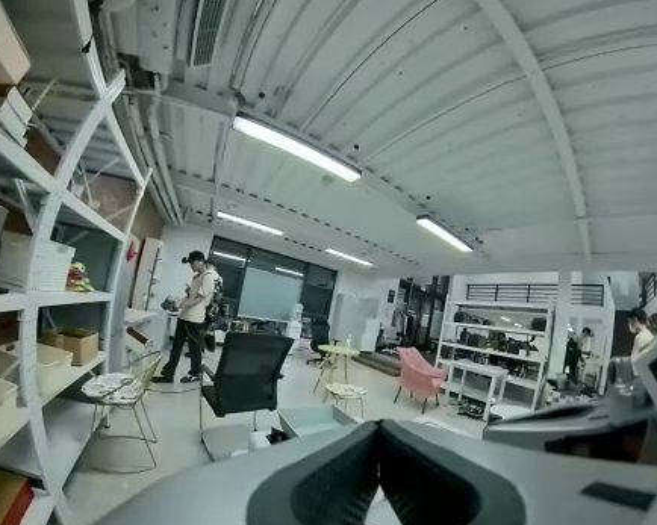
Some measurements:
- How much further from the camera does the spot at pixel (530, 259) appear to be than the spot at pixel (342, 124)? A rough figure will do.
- Close to 1.1m.
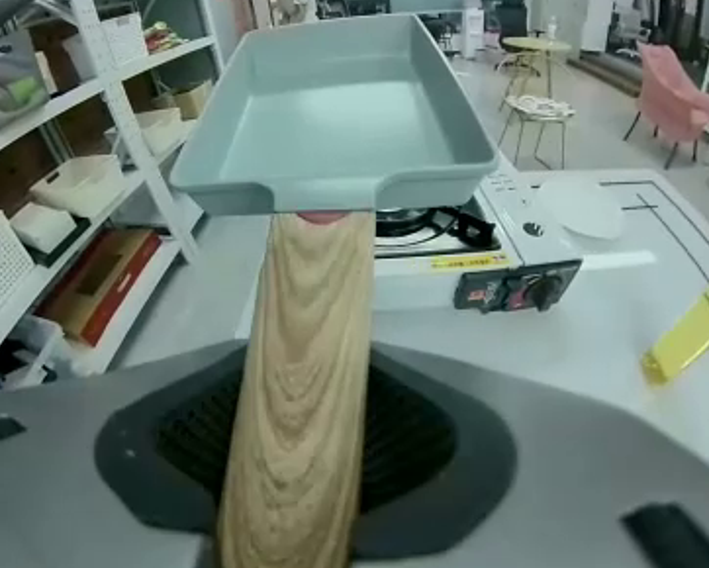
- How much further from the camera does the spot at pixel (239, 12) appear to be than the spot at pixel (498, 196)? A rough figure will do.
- Close to 2.3m.
